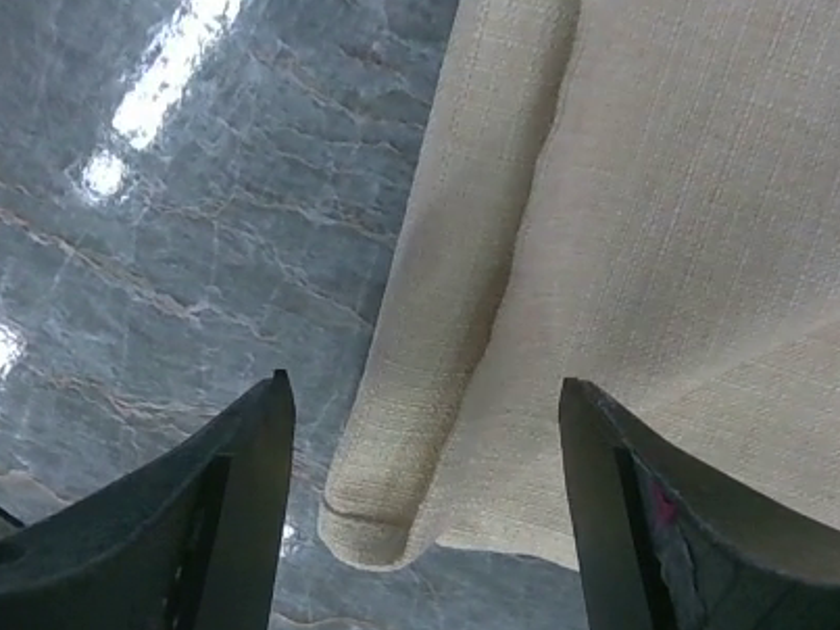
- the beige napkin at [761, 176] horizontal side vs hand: Right.
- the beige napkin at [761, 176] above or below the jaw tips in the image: Above.
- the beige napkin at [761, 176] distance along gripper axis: 0.039 metres.
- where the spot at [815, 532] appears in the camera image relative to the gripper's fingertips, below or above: Below.
